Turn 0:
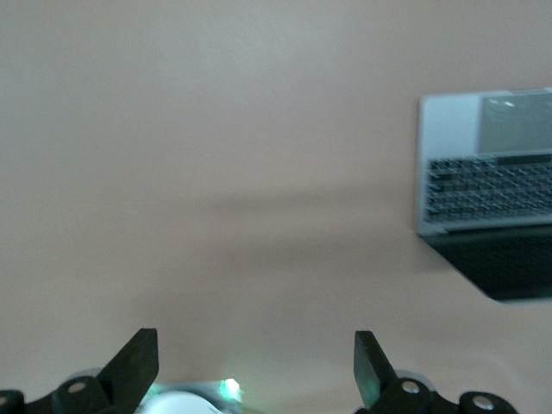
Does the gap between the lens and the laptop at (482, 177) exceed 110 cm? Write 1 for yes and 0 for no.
0
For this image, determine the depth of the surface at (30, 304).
About 56 cm
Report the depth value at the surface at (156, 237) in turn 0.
About 53 cm
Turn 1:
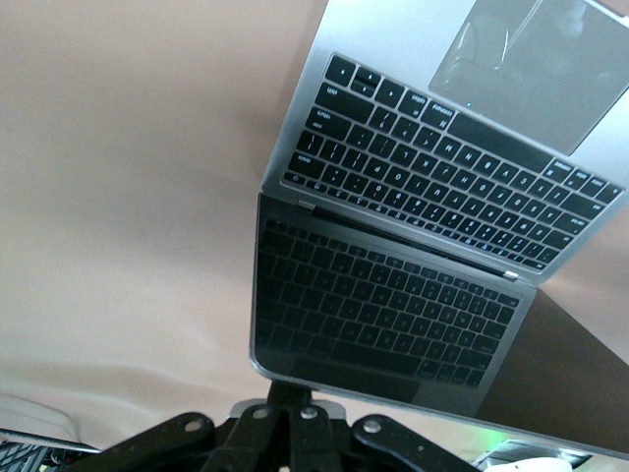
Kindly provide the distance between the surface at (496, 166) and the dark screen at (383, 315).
About 17 cm
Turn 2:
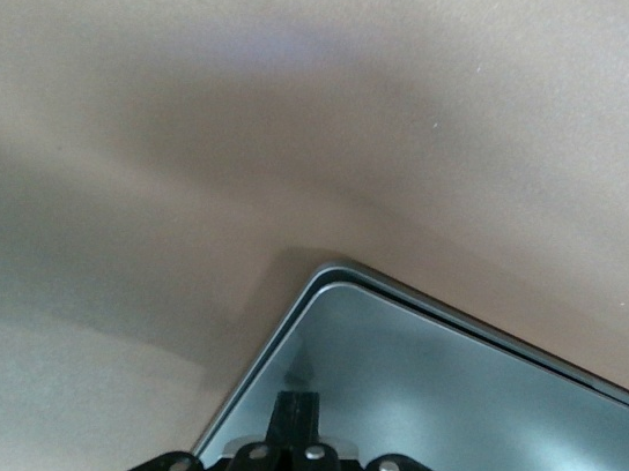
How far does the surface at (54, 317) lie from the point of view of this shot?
About 16 cm
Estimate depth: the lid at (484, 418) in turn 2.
About 19 cm
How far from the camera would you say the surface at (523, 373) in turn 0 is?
About 62 cm
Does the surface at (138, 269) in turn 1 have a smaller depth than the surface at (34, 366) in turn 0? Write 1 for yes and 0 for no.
1
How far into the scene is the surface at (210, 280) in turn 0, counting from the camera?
About 55 cm
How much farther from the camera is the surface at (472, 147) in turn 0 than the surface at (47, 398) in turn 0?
About 39 cm
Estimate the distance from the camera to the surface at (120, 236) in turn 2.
About 14 cm
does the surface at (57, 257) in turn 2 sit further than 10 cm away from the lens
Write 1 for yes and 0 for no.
1
